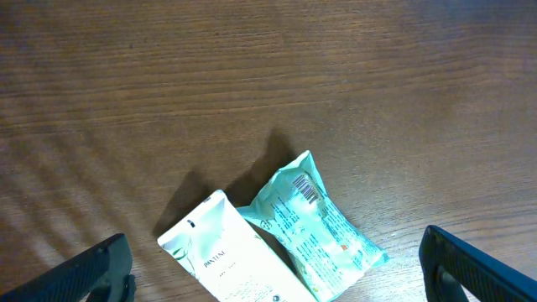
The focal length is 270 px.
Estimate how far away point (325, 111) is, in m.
0.242
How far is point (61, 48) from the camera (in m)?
0.204
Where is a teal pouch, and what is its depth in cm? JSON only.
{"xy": [291, 210], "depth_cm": 21.5}
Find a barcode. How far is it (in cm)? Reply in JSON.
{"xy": [303, 184], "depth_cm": 22.0}
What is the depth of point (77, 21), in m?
0.203
